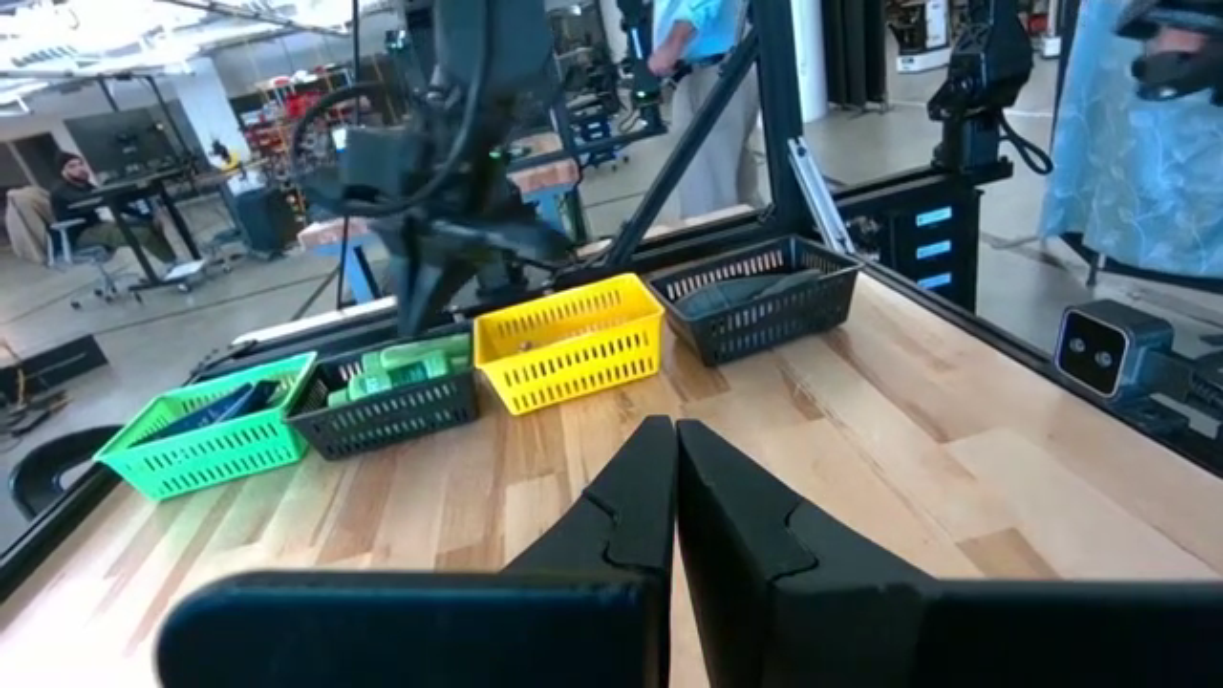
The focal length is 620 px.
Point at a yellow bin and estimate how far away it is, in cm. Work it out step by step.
Position in the image: (566, 344)
Opposite edges: (484, 370), (661, 317)
Span in the image = √((661 - 484)² + (370 - 317)²) = 185 px
True span ≈ 14.3 cm
Depth = focal length × true span / span in the image = 620 × 14.3 / 185 = 47.9 cm
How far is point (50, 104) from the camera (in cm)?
411.9
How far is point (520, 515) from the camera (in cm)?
39.5
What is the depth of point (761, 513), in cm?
7.1
